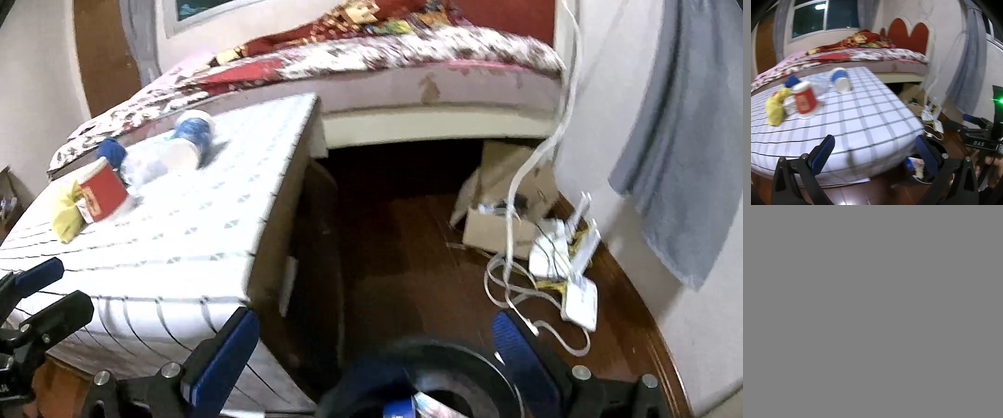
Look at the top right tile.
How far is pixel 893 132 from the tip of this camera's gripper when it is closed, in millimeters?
71

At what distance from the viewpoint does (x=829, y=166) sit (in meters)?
0.14

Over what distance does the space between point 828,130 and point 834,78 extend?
18.2 cm

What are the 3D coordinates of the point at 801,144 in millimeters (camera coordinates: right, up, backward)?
(-150, -75, -146)

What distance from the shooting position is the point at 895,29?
3.723ft

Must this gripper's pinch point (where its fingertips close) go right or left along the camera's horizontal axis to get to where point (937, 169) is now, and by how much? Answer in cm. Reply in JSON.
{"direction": "right", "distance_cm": 5.1}

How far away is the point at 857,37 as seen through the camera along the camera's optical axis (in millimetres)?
1188

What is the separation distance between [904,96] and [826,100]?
0.90 m

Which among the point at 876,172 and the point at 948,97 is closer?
the point at 876,172

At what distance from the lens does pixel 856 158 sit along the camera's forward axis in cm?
15.2

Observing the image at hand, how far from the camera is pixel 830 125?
0.640 feet

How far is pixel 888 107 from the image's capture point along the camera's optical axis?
0.823ft

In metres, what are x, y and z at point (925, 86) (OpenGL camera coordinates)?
(0.604, 0.252, -1.001)

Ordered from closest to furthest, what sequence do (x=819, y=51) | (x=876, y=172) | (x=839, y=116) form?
(x=839, y=116) → (x=876, y=172) → (x=819, y=51)

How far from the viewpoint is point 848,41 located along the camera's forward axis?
4.060ft

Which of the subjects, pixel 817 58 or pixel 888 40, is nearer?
pixel 817 58

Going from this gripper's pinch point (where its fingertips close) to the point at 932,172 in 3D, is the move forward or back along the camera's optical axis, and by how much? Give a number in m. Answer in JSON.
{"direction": "back", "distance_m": 0.071}

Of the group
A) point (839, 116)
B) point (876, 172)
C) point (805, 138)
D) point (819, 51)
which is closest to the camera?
point (805, 138)

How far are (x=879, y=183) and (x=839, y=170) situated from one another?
0.42 m

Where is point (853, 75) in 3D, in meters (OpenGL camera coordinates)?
(-0.101, 0.154, -0.441)

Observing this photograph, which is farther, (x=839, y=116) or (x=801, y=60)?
(x=801, y=60)

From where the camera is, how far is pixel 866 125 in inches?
7.83

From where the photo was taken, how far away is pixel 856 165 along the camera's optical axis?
0.16m

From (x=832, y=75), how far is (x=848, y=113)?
0.17 metres

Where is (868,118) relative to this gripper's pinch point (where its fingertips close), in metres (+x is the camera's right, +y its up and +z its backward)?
(-0.014, 0.010, -0.087)

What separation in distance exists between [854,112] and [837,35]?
2.04 meters

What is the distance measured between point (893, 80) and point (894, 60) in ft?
0.59
